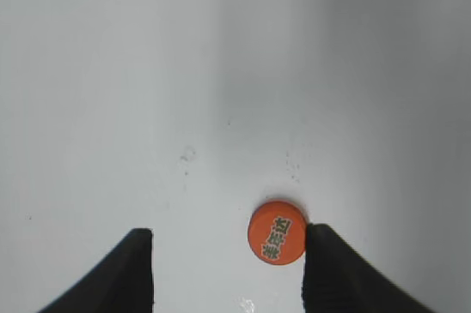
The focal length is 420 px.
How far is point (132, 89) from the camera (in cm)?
21.0
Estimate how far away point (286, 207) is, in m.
0.208
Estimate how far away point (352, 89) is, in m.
0.189
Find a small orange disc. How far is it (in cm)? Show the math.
Location: (278, 231)
Edge pixels: (273, 264), (280, 199)
Size in pixels = sqrt((280 - 273)**2 + (264 - 199)**2) = 65 px
Physical size ~ 3.3 cm
Distance = focal length * physical size / size in pixels = 420 * 3.3 / 65 = 21.3 cm
